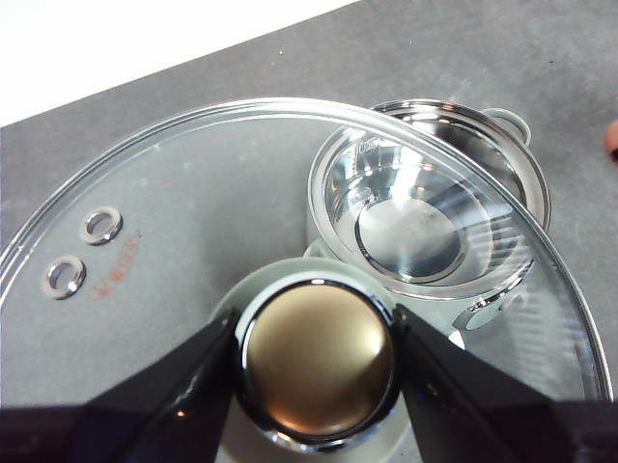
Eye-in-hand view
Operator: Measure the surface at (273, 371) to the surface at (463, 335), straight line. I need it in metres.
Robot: 0.431 m
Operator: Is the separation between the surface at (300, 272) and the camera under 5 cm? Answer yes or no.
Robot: No
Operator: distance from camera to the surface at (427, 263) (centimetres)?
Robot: 49.2 cm
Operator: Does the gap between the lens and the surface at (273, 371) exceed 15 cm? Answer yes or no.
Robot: No
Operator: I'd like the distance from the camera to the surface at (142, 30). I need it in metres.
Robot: 0.661 m
